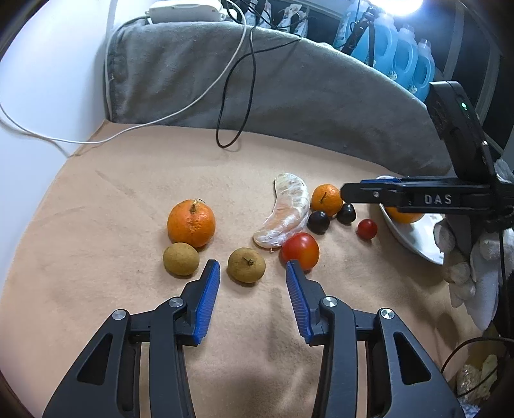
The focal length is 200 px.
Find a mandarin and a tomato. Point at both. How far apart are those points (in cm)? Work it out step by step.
Mandarin: pixel (191, 222), depth ≈ 14.8 cm
Tomato: pixel (300, 250), depth ≈ 15.5 cm
Gap in the image plane ≈ 8.8 cm
Depth gap = 15.5 - 14.8 = 0.7 cm
Distance = √(gap in the image plane² + depth gap²) = √(8.8² + 0.7²) = 8.8 cm
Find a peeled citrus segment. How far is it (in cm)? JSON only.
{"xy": [284, 215], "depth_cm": 18.5}
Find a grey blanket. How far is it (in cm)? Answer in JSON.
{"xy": [289, 80], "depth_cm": 25.7}
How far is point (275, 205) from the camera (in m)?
0.211
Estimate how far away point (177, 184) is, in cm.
20.6
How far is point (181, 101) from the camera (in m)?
0.277
